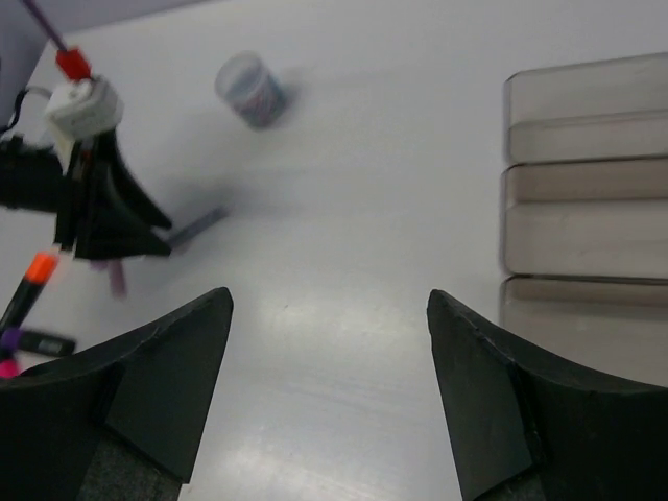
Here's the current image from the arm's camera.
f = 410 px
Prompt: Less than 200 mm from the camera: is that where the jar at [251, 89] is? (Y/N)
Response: N

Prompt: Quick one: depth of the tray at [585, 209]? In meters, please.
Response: Approx. 0.300 m

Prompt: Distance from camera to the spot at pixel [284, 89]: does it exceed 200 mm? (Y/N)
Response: Y

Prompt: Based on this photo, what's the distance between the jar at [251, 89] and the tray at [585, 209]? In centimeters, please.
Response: Approx. 32.1 cm

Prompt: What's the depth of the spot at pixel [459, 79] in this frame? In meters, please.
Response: Approx. 0.380 m

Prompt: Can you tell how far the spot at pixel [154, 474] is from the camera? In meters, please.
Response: Approx. 0.093 m

